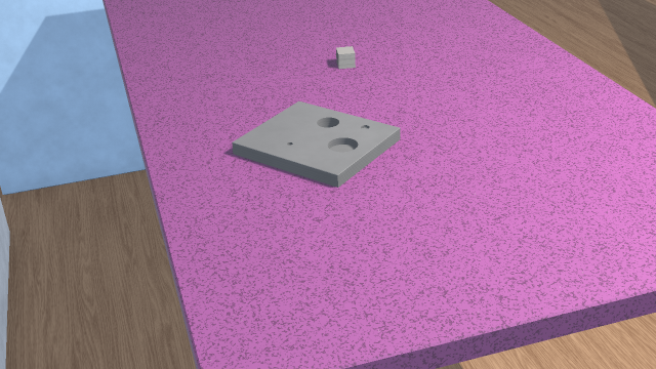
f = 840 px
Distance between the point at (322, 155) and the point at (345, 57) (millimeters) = 296
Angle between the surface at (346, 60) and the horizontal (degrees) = 90
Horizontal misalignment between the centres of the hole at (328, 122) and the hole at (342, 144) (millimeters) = 63
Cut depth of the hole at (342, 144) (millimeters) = 9
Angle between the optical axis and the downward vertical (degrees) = 60
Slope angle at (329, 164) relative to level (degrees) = 0
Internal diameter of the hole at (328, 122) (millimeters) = 28
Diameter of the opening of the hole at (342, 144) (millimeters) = 36
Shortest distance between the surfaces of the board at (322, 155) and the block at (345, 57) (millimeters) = 151
